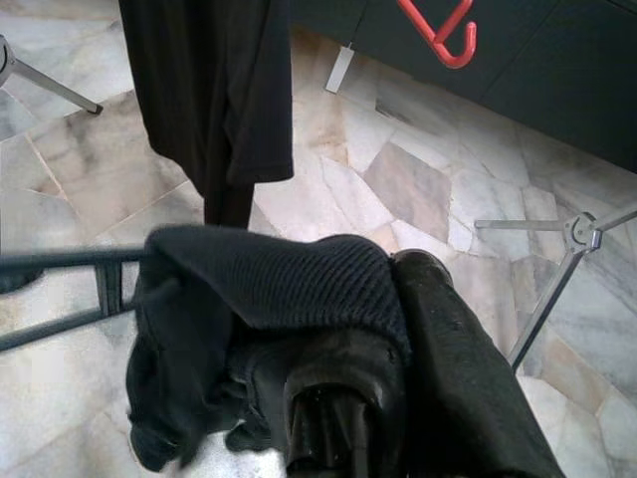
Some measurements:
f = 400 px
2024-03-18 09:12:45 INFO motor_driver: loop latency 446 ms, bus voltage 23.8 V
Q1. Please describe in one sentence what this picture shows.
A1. A black gripper is holding dark ribbed fabric above a marble-patterned floor, with another dark garment hanging nearby, metal stand legs at the sides and a red hook at the top.

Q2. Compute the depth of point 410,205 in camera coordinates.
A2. 1134 mm

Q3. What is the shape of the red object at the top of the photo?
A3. It is shaped like a curved hook.

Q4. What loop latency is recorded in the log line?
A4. The recorded loop latency is 446 ms.

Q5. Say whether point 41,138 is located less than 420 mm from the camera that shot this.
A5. no

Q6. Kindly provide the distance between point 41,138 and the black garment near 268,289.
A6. 1063 mm

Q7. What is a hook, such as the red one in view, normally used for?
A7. A hook is normally used for hanging or holding items.

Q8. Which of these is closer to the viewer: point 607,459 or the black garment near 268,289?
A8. the black garment near 268,289

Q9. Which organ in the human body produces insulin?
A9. The pancreas

